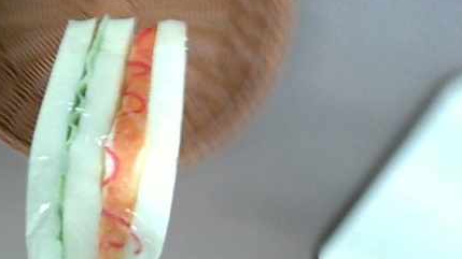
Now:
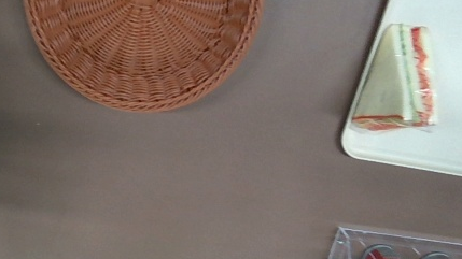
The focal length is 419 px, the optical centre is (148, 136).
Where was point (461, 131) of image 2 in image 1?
out of view
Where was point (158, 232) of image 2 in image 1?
out of view
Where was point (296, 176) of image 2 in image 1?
out of view
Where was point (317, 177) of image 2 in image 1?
out of view
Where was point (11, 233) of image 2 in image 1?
out of view
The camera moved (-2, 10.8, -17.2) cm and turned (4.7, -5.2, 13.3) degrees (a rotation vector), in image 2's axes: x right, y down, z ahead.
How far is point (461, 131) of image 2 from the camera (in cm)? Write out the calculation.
Match in image 1: out of view, so can't triangulate
Depth ≈ 60.4 cm
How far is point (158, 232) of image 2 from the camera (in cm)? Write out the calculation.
Match in image 1: out of view, so can't triangulate
Depth ≈ 68.4 cm
